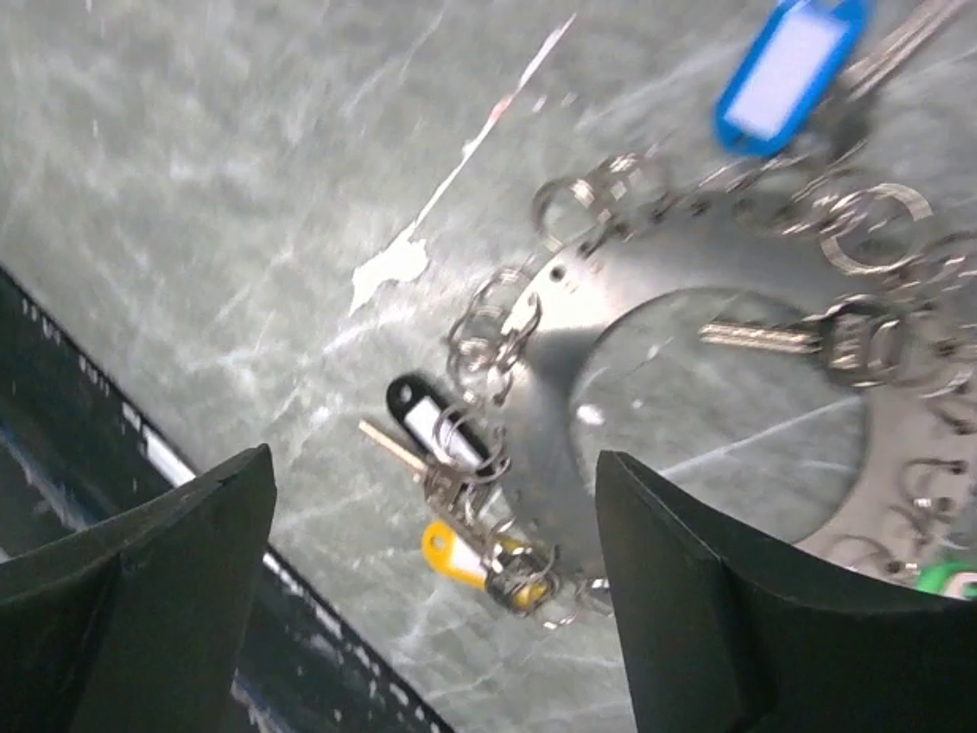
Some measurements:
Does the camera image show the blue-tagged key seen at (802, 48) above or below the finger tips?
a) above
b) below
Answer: a
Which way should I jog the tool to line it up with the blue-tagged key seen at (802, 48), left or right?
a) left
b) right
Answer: b
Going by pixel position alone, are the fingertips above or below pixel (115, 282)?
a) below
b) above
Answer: a
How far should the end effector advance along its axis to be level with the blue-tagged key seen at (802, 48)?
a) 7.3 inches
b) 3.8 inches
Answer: b
